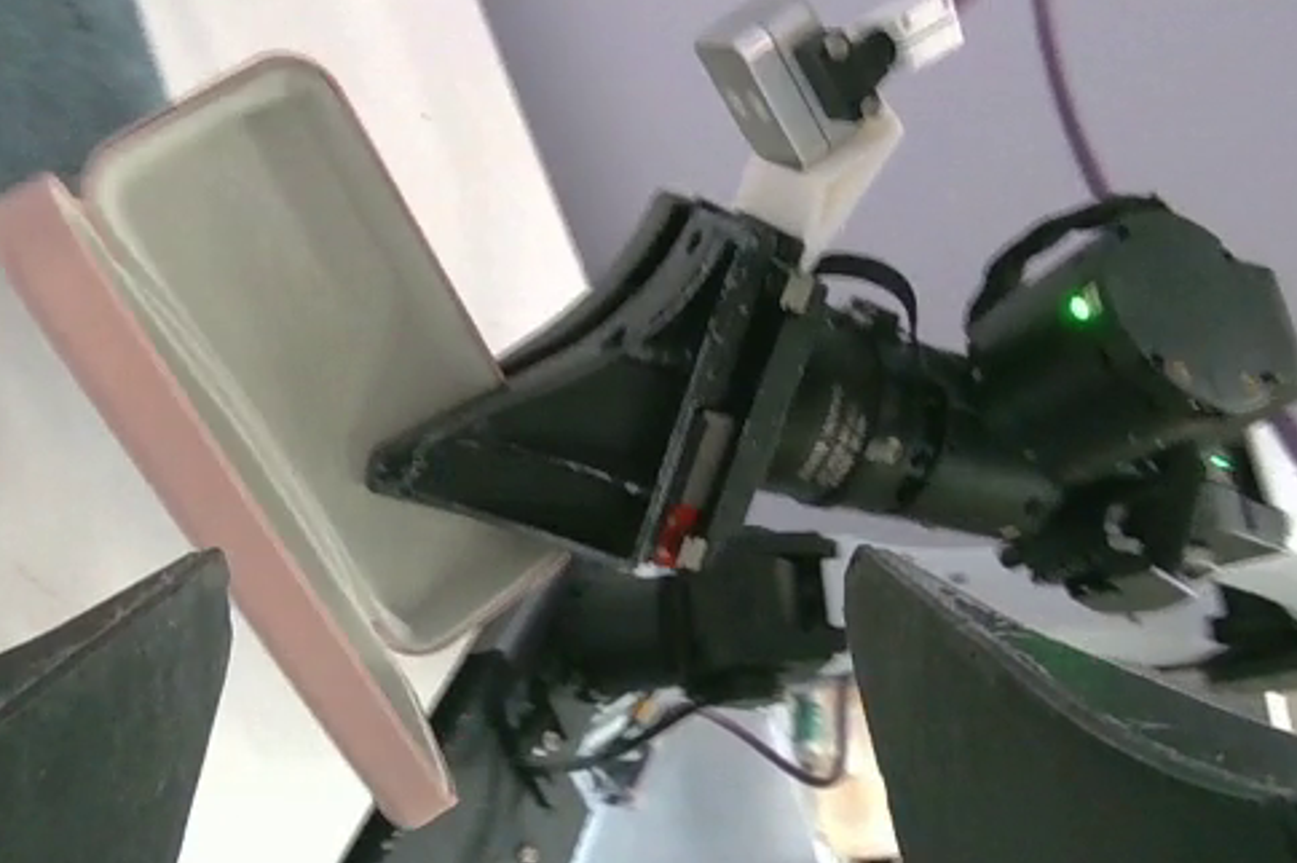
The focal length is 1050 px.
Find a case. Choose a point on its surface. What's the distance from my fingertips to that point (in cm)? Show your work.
Where the fingertips would meet: pixel (537, 572), depth ≈ 14.9 cm
Case: pixel (239, 290), depth ≈ 27.6 cm
Forward = object depth − fingertip depth = 27.6 − 14.9 = 12.7 cm
Right of the fingertips ≈ -8.0 cm
Down from the fingertips ≈ -5.9 cm
Total distance = √(forward² + right² + down²) = √(12.7² + (-8.0)² + (-5.9)²) = 16.1 cm
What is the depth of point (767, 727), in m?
0.898
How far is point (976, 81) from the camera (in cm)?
68.4
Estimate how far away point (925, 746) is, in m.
0.119
